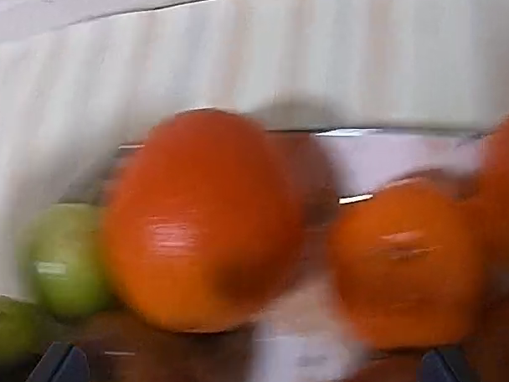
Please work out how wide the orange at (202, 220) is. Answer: 7.7 cm.
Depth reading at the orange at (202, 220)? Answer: 16.8 cm.
